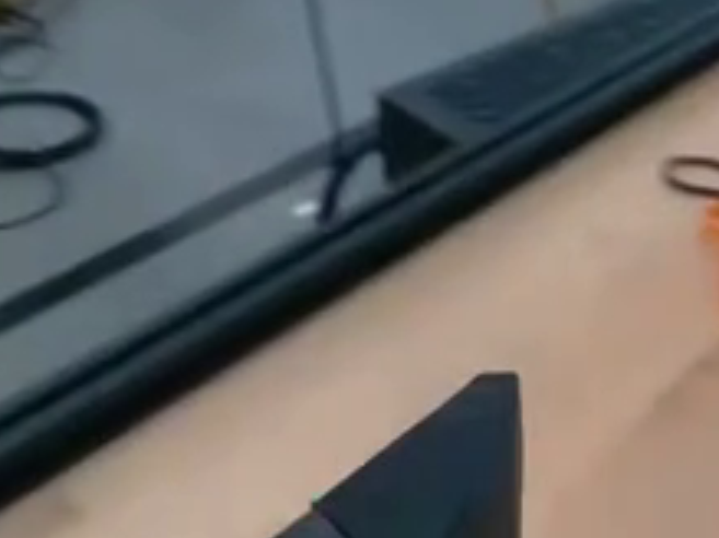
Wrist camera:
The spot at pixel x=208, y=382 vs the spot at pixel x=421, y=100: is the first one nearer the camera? yes
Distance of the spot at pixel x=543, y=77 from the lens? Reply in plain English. The camera sees the spot at pixel x=543, y=77 at a depth of 1.052 m.
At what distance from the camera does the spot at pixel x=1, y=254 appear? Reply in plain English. From where the picture was taken, the spot at pixel x=1, y=254 is about 1.893 m away.
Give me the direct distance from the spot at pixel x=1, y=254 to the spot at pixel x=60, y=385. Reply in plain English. The Euclidean distance from the spot at pixel x=1, y=254 to the spot at pixel x=60, y=385 measures 1.630 m.
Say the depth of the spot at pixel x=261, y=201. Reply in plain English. The spot at pixel x=261, y=201 is at a depth of 1.962 m.
